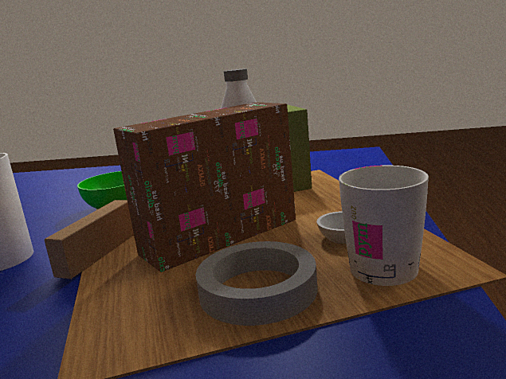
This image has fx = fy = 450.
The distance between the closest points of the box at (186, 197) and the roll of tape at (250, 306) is 4.8 centimetres.
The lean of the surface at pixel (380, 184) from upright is 3 deg.
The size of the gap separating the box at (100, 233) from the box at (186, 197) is 4.0 centimetres.
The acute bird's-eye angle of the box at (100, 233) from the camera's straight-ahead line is 21 deg.
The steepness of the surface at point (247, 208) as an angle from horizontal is 90 deg.
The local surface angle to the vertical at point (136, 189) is 0 deg.
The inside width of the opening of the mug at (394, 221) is 7.0 centimetres.
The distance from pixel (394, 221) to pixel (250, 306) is 13.4 centimetres.
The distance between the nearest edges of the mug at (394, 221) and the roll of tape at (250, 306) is 3.3 centimetres.
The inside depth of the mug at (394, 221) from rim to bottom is 8.3 centimetres.
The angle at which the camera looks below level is 17 deg.
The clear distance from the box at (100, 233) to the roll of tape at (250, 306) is 14.6 centimetres.
